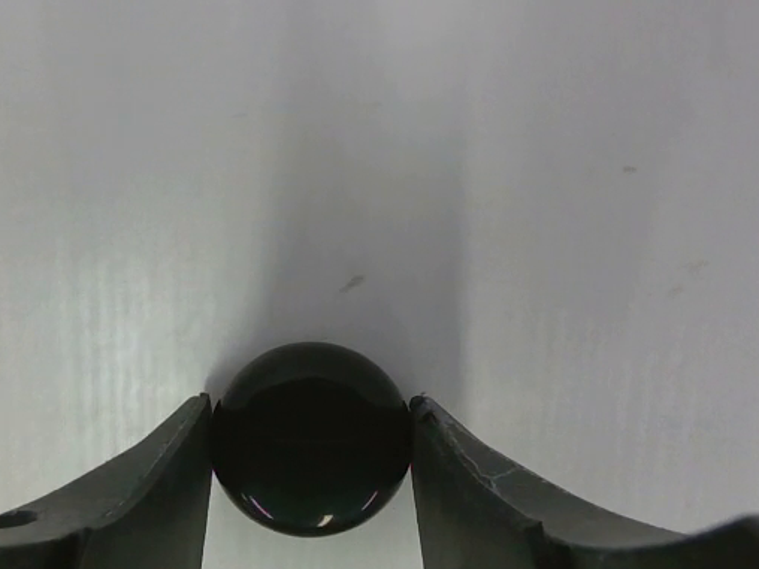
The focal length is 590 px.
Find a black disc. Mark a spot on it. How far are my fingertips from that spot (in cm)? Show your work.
Where the fingertips would meet: pixel (313, 408), depth ≈ 14.9 cm
Black disc: pixel (313, 421), depth ≈ 13.1 cm
Forward = object depth - fingertip depth = 13.1 - 14.9 = -1.8 cm
Right of the fingertips ≈ 0.0 cm
Down from the fingertips ≈ 0.1 cm
Distance = √(forward² + right² + down²) = √((-1.8)² + 0.0² + 0.1²) = 1.8 cm
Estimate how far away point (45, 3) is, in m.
0.130
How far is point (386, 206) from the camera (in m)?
0.140
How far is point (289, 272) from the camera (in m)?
0.144
